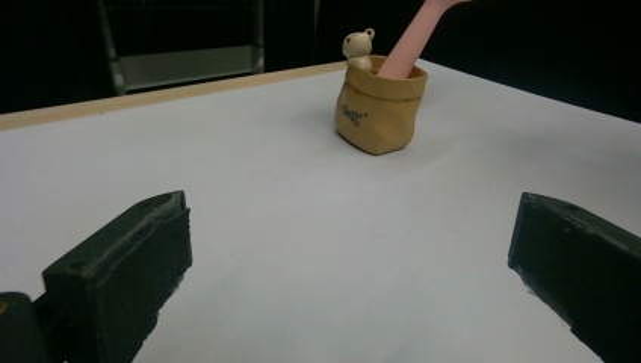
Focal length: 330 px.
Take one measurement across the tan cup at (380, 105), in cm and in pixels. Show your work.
Physical span ≈ 7.7 cm
Endpoints: (338, 95), (415, 114)
Apparent span = sqrt((415 - 338)^2 + (114 - 95)^2) = 79 px
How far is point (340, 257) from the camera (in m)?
0.208
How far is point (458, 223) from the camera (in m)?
0.250
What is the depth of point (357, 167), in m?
0.302
